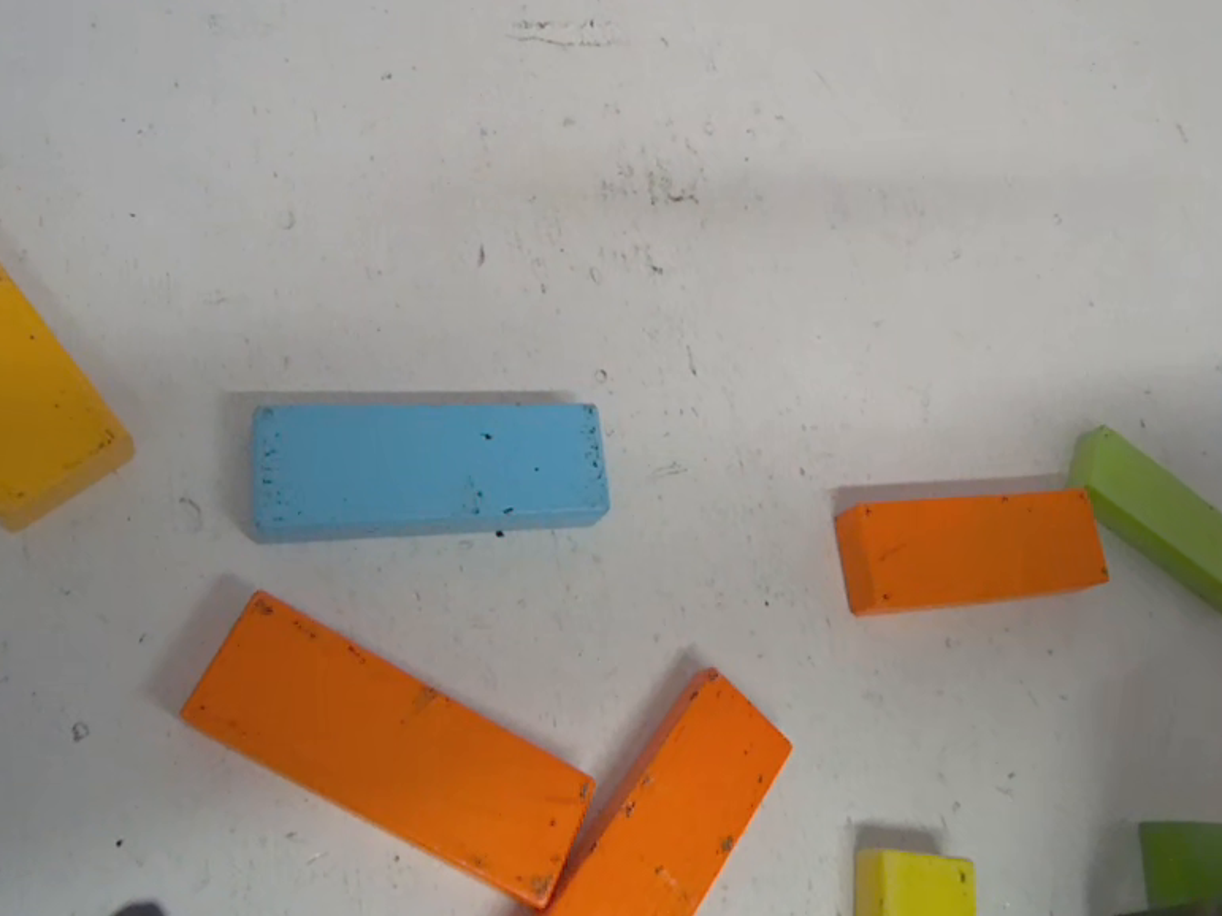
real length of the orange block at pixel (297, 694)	8.9 cm
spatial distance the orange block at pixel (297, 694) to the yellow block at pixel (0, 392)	9.1 cm
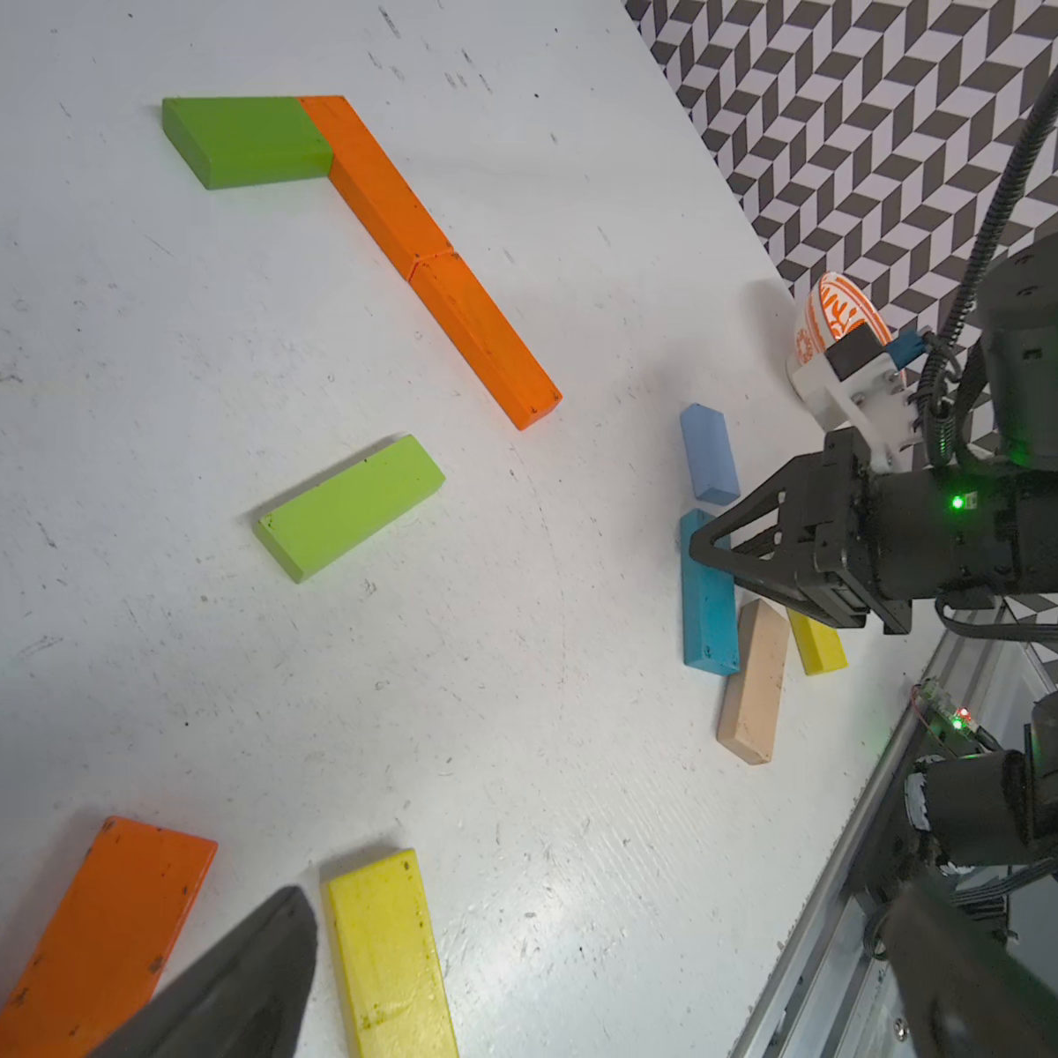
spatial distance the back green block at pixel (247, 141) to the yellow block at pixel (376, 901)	29.7 cm
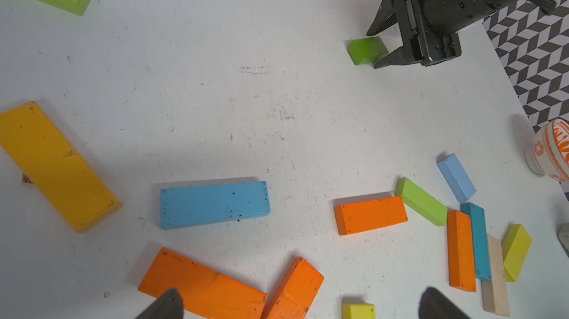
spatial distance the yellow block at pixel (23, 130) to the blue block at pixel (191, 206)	12.3 cm
